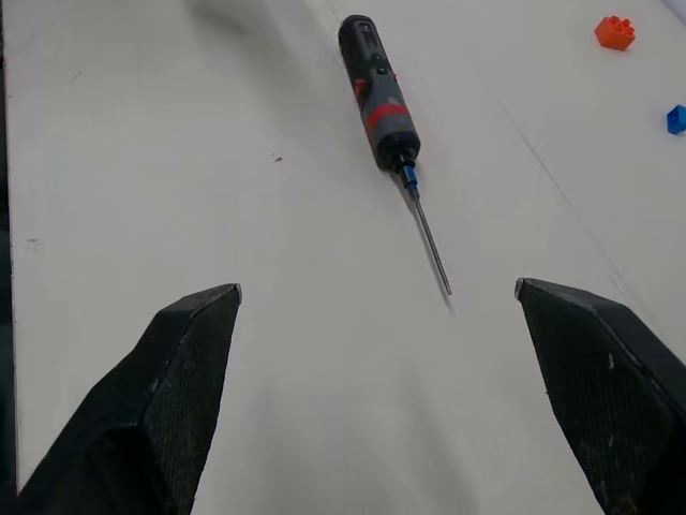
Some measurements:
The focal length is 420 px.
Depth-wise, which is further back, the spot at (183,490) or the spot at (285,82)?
That would be the spot at (285,82).
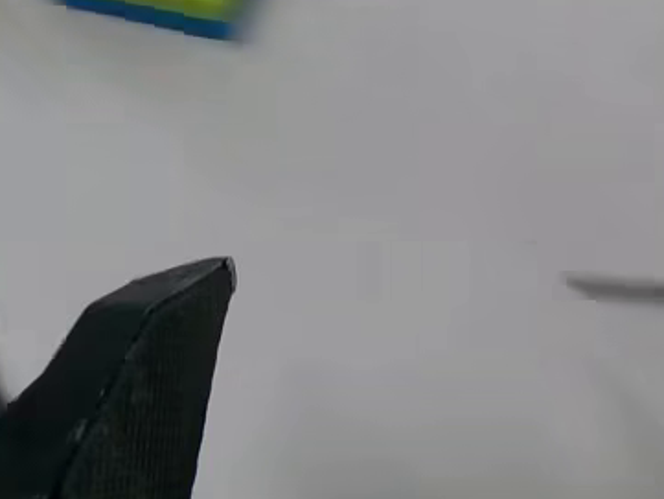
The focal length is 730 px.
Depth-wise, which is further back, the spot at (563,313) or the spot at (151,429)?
That would be the spot at (563,313).
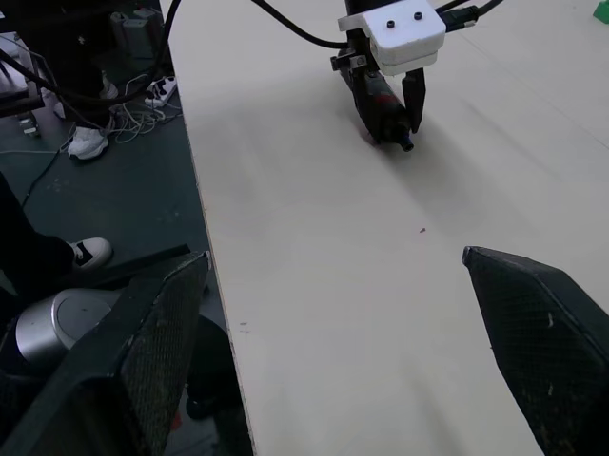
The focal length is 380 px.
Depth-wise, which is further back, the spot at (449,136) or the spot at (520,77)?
That would be the spot at (520,77).
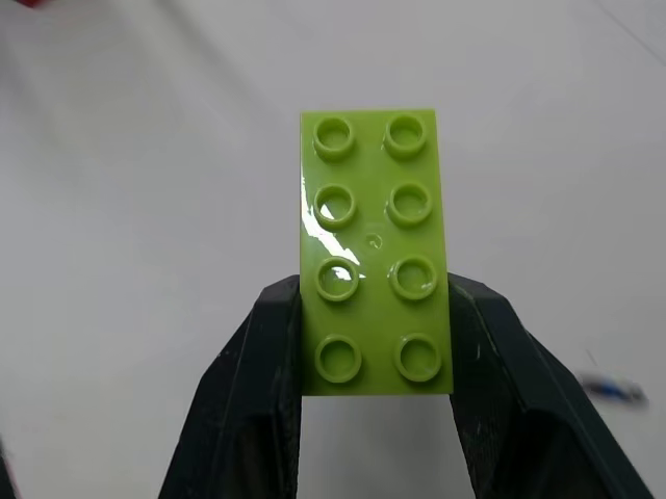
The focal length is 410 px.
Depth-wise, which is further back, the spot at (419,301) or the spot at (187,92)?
That would be the spot at (187,92).
